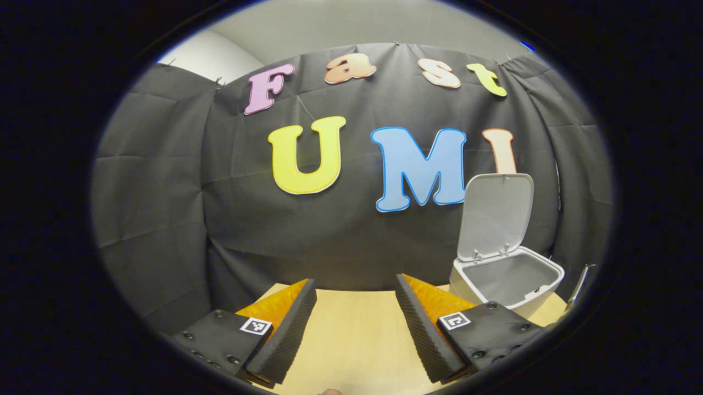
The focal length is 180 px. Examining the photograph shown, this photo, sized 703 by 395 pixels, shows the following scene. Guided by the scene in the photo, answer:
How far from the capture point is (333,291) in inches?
26.99

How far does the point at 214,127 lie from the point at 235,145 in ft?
0.968

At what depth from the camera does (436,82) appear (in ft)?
1.923

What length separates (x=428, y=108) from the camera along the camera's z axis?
1.981 feet

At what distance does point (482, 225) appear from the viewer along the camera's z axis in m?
0.315

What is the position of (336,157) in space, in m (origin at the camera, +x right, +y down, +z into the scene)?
(-0.056, -0.194, 0.658)

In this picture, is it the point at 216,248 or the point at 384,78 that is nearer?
the point at 384,78

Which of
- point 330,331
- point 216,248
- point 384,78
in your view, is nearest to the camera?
point 330,331

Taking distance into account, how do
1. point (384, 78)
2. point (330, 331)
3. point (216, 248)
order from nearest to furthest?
point (330, 331)
point (384, 78)
point (216, 248)

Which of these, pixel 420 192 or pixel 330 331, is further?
pixel 420 192

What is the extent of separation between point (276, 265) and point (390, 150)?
2.482 feet

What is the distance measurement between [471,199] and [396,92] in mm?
628

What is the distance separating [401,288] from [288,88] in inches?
38.73

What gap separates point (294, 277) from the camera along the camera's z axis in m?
0.716

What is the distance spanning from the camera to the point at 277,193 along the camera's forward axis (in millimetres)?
693

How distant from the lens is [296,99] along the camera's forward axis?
671mm

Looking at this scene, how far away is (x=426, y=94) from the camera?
1.968 feet

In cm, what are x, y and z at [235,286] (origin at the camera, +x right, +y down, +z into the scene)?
(-69.6, 57.4, 77.1)

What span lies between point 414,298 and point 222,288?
4.166 feet

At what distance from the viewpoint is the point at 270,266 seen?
0.727 m

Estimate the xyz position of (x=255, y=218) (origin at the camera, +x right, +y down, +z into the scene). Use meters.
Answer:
(-0.435, 0.086, 0.715)

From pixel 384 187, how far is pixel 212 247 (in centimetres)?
102.0
